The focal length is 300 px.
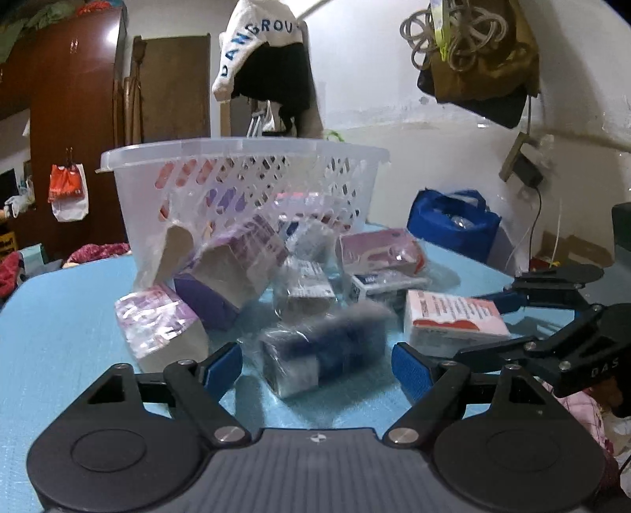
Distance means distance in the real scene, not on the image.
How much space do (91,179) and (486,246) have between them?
2478 mm

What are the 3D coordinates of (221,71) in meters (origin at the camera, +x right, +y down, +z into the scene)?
(-0.407, -0.903, 0.995)

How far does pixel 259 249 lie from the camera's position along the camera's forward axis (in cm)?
18.2

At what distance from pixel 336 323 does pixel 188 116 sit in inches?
115.98

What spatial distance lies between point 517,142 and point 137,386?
0.772 metres

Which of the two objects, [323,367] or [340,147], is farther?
[340,147]

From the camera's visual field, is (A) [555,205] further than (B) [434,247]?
Yes

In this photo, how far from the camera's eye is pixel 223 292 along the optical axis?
0.170m

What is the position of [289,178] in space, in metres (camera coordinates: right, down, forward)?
(-0.023, -0.088, 0.244)

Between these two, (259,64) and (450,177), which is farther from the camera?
(259,64)

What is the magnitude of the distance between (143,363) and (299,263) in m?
0.138

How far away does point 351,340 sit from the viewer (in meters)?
0.155

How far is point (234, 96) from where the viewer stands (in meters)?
1.096

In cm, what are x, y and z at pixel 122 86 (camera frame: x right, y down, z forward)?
(-167.6, -168.3, 172.9)

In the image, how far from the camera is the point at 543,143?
0.476 m

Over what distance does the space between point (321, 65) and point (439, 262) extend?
1.264 m

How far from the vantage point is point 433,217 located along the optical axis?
718 mm

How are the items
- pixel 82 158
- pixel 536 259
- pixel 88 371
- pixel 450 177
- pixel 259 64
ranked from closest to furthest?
pixel 88 371 → pixel 536 259 → pixel 450 177 → pixel 259 64 → pixel 82 158

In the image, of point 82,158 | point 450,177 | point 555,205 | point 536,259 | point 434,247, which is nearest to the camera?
point 434,247

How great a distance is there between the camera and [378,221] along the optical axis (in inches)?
42.86

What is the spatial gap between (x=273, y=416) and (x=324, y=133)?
1.338 meters

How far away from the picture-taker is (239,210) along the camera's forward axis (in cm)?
23.7

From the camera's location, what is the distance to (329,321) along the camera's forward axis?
155mm
